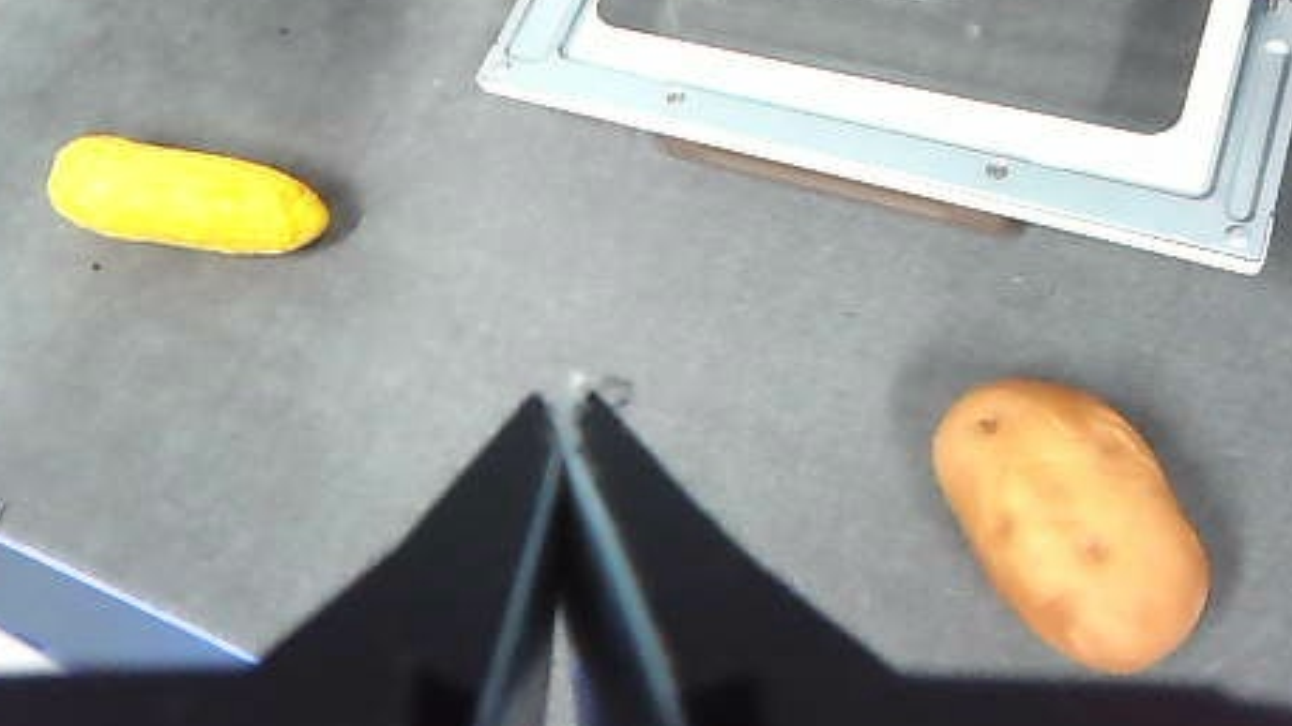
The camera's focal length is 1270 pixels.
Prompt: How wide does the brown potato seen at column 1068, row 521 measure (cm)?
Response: 6.1 cm, roughly.

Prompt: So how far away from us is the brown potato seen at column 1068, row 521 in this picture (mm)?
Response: It's 372 mm away.

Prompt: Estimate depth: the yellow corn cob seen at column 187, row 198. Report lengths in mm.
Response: Close to 527 mm.

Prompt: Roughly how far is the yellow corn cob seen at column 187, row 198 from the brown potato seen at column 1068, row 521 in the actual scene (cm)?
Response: 35.3 cm or so.

